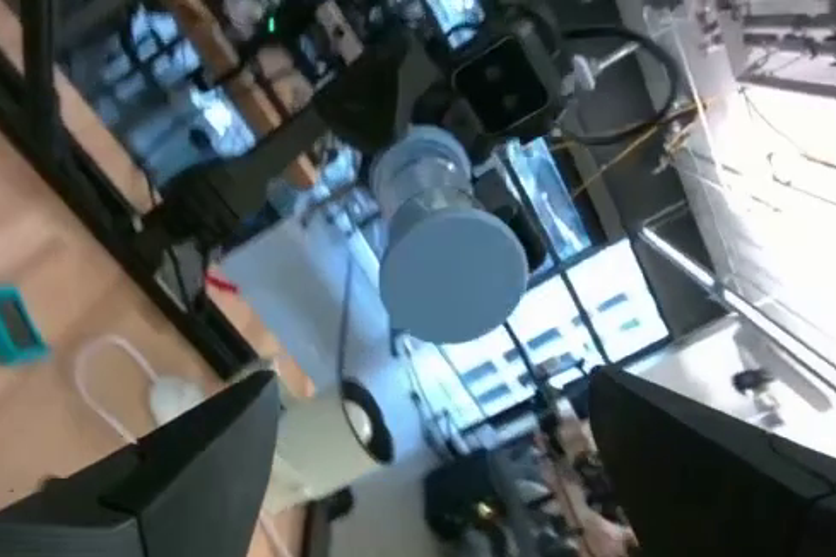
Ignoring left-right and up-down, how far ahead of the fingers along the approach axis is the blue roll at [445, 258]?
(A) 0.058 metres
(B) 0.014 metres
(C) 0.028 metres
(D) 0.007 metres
A
